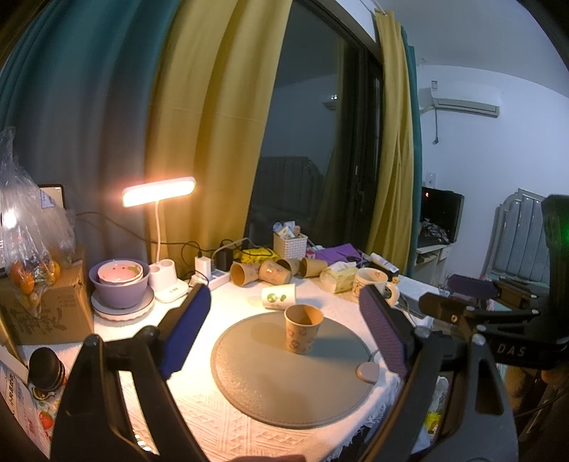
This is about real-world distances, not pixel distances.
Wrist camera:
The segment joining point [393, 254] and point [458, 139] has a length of 159.4 cm.
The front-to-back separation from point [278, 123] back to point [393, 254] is 26.1 cm.
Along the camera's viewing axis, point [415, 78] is 111.7 cm out.
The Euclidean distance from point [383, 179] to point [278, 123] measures 69.7 cm.
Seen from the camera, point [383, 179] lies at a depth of 119.6 cm.
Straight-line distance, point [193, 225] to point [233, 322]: 30.7 cm.
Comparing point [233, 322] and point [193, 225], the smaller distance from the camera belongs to point [233, 322].
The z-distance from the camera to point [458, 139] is 155.9 cm.
